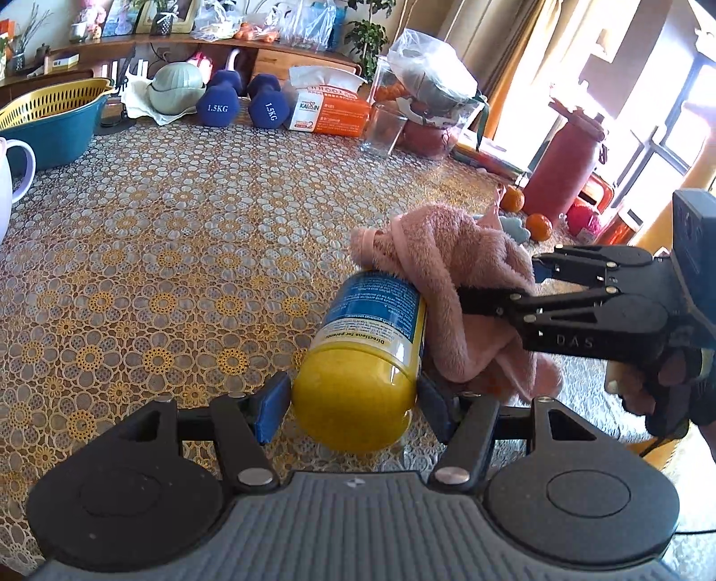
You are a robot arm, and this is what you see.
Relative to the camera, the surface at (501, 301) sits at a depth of 18.5 centimeters.
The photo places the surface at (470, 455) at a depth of 6.6 centimeters.
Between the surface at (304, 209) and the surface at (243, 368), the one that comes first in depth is the surface at (243, 368).
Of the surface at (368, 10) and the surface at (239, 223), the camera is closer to the surface at (239, 223).
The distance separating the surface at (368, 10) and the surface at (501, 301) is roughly 187.5 centimeters.
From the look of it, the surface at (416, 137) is 54.9 centimeters from the camera.
